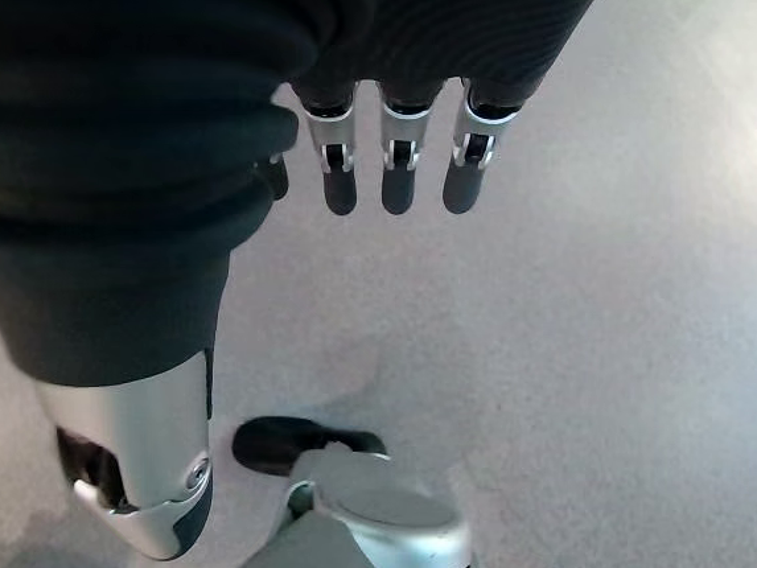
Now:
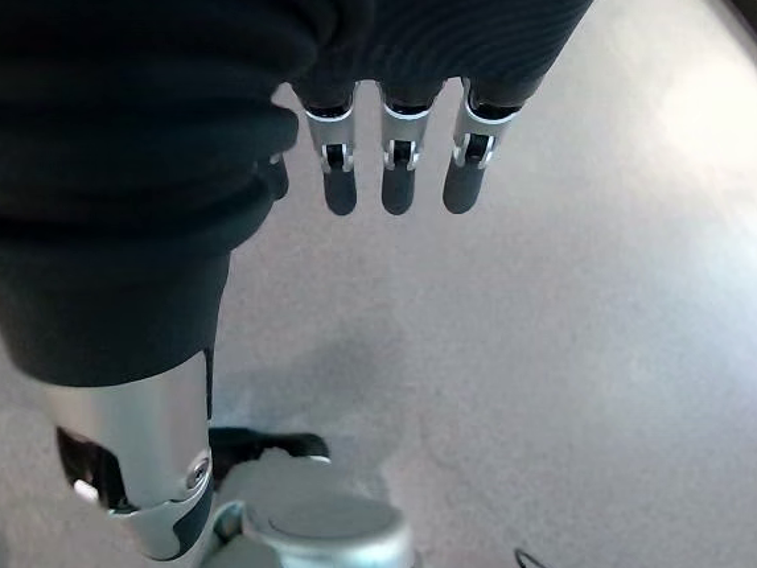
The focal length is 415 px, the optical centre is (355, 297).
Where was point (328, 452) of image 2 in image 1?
[387, 452]
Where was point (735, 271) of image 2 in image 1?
out of view
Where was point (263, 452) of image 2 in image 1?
[327, 444]
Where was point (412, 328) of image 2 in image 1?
[476, 340]
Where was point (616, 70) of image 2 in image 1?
[711, 88]
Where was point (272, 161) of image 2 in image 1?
on the gripper
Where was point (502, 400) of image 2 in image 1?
[566, 422]
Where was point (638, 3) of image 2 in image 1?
[738, 19]
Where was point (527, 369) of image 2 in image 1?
[596, 392]
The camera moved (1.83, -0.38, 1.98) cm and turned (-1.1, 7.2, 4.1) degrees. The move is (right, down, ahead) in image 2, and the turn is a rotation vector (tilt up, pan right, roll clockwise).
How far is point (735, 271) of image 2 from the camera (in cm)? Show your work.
Same point in image 1: out of view, so can't triangulate
Depth by eye ~ 64.8 cm
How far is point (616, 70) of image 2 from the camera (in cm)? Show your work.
Same point in image 1: (711, 88)
Lens distortion: small
Without the rotation = (711, 88) rotated by (1.1, -7.2, -4.1) degrees = (618, 76)
Shift in y = 76 - 70 = 6 px, too small to triangulate
Depth by eye ~ 71.4 cm
